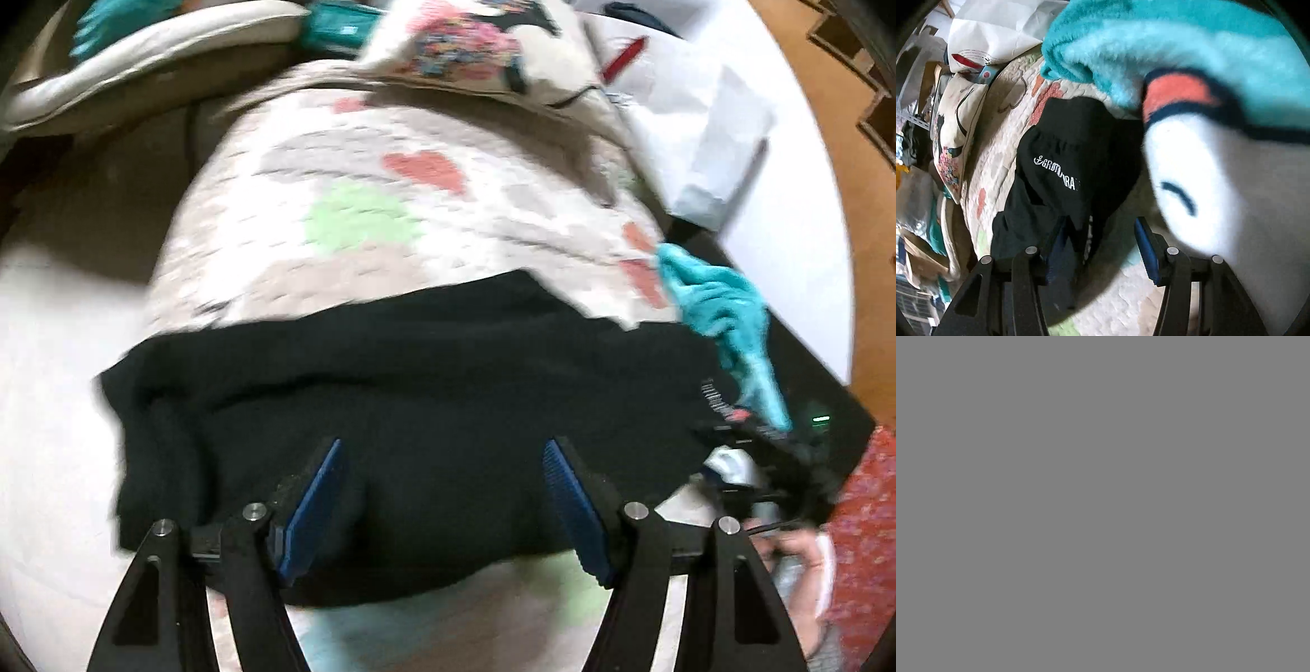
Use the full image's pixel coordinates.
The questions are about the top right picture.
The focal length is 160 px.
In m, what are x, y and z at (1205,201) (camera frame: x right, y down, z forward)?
(0.058, 0.013, 0.074)

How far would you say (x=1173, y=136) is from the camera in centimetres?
8.7

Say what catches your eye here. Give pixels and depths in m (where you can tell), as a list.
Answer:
- pants (1071, 160): 0.123 m
- teal plush blanket (1168, 46)
- white plush toy (1219, 193): 0.066 m

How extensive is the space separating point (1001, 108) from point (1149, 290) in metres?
0.508

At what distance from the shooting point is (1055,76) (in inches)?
9.66

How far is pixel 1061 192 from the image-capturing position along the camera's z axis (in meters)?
0.129

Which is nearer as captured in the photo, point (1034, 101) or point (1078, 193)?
point (1078, 193)

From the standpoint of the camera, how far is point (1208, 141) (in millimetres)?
67

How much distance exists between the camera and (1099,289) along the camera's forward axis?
142 mm

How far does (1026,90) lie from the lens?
13.16 inches

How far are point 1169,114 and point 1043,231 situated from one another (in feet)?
0.492

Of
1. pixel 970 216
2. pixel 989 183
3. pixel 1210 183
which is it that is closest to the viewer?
pixel 1210 183

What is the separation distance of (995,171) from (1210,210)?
15.86 inches

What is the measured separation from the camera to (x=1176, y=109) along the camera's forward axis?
0.262ft

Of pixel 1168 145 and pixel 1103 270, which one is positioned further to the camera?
pixel 1103 270

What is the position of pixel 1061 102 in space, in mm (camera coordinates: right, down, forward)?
(-40, -76, 146)

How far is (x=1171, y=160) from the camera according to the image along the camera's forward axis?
92 millimetres

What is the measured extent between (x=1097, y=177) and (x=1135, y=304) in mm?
130
